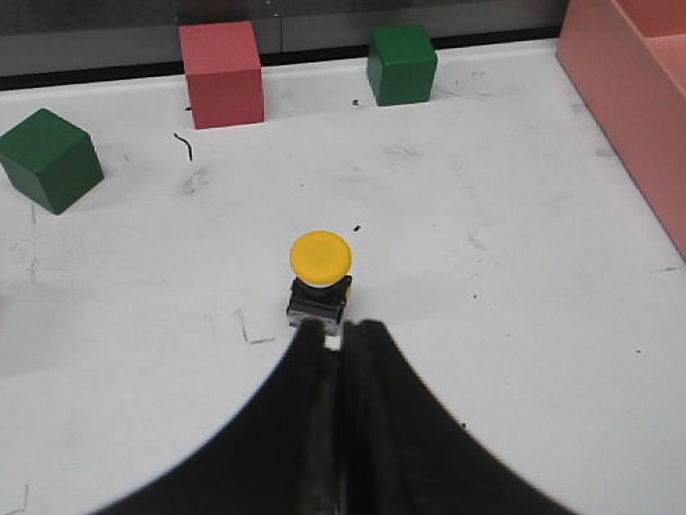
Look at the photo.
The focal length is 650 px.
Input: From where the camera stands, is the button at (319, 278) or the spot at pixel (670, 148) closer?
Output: The button at (319, 278), by the look of it.
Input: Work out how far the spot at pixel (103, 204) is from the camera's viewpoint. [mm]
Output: Around 491 mm.
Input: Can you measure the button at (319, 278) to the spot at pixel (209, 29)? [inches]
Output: 10 in
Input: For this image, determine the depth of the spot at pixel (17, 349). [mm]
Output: Somewhere near 419 mm.
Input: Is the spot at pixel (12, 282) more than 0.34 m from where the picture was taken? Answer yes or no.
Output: yes
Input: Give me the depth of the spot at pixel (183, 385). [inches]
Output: About 16 in from the camera.
